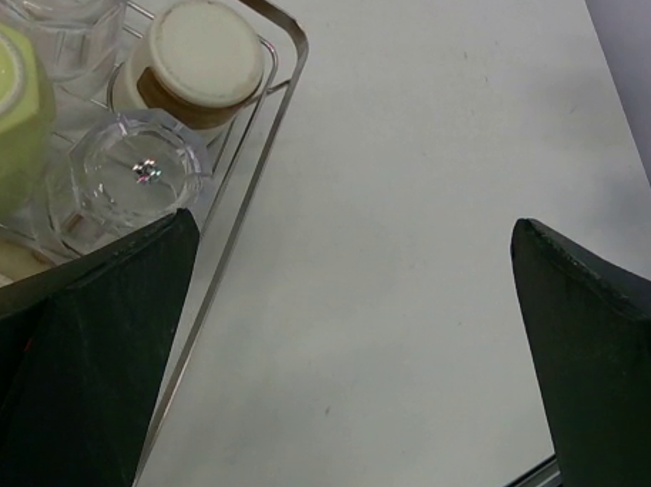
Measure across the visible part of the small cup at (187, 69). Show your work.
True span ≈ 6.1 cm
Opposite edges: (145, 39), (241, 107)
Span in the image = √((241 - 145)² + (107 - 39)²) = 118 px
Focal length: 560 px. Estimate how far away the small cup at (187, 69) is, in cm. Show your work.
Distance from the camera = focal length × true span / span in the image = 560 × 6.1 / 118 = 28.9 cm
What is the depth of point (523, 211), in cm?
58.4
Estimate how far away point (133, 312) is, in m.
0.112
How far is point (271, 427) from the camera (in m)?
0.372
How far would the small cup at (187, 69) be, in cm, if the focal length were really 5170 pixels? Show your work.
Distance from the camera = focal length × true span / span in the image = 5170 × 6.1 / 118 = 267.3 cm
